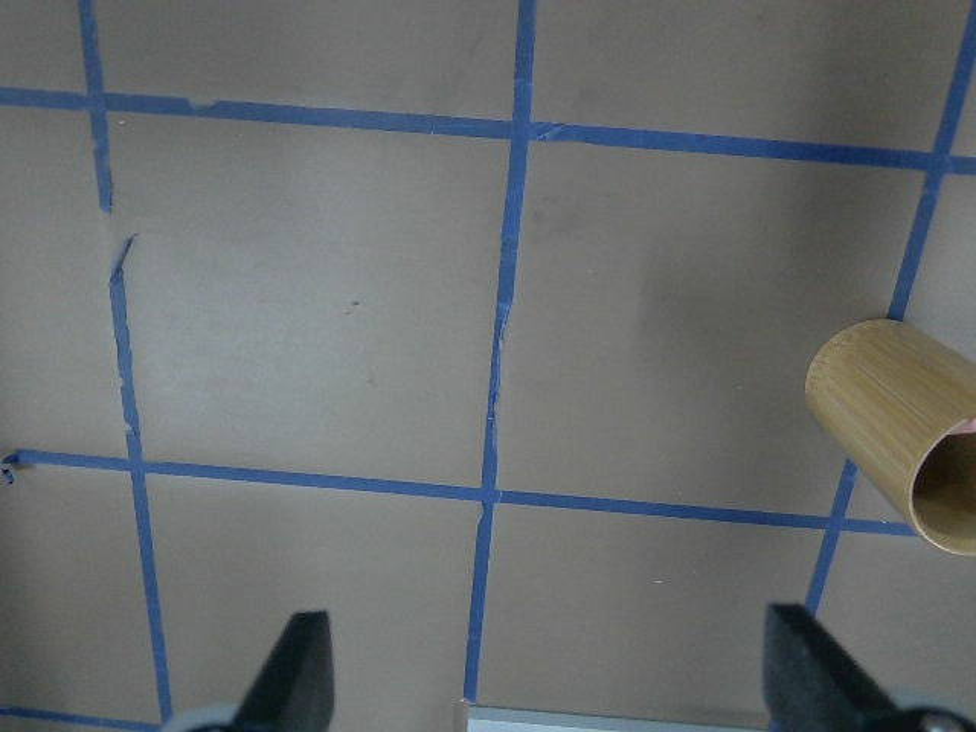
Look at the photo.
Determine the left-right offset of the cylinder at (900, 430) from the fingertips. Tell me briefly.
Measured sideways from the fingers, the position of the cylinder at (900, 430) is 189 mm right.
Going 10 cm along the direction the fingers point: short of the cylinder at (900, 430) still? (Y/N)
Y
